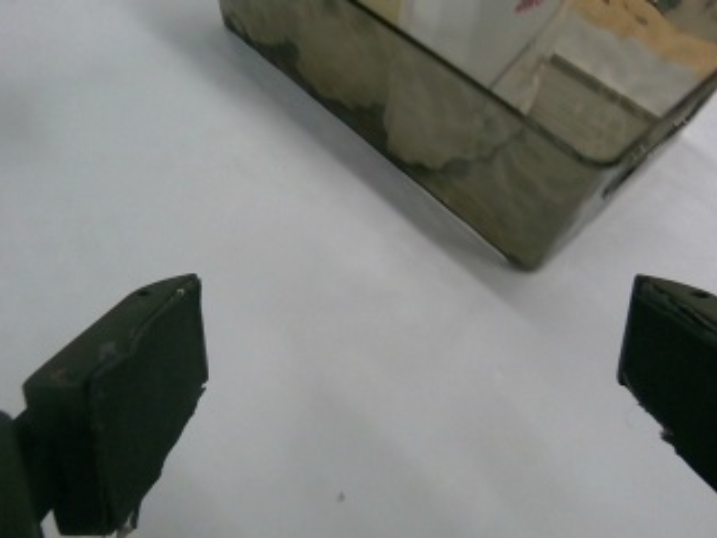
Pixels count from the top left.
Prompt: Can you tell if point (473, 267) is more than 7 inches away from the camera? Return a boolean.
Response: True

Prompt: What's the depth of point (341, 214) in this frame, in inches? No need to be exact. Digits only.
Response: 10

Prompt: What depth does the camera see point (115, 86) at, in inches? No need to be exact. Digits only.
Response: 11

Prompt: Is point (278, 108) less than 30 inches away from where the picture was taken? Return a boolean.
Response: True

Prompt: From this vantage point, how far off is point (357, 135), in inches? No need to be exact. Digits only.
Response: 11

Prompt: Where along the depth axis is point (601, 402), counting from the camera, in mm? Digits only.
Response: 200

